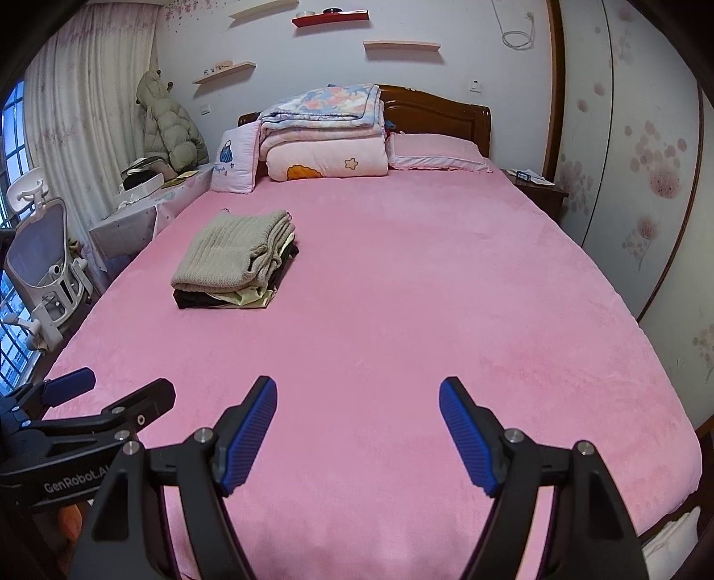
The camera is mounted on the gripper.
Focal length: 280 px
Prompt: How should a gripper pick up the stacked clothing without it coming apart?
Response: Slide one jaw beneath the whole stack, close gently, and lift slowly while keeping it level.

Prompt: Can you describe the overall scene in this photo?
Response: This is a bedroom dominated by a large bed with a pink cover and a dark wooden headboard. Small shelves hang on the wall, a curtained window is on the left, and floral-patterned panels line the right side. Black gripper jaws with blue pads reach in from the bottom.

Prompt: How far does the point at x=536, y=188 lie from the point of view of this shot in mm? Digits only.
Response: 1350

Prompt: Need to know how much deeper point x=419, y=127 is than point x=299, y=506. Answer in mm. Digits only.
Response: 1212

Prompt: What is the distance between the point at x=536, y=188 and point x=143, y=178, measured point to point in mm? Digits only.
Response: 2431

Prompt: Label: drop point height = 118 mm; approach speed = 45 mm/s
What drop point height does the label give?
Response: The label gives a drop point height of 118 mm.

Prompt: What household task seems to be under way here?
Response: Folding and stacking clothes

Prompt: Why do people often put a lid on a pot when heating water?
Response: A lid traps heat and steam, so the water boils faster and uses less energy.

